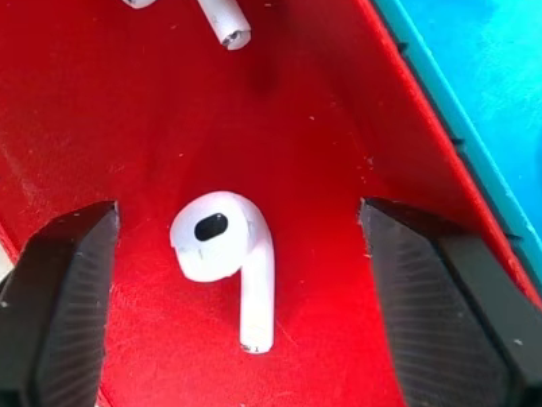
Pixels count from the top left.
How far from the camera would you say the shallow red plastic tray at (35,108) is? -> Approx. 10.7 cm
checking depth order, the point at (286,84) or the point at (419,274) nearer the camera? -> The point at (419,274)
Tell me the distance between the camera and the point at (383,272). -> Approx. 10.4 cm
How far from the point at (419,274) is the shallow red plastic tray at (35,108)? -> Approx. 8.2 cm
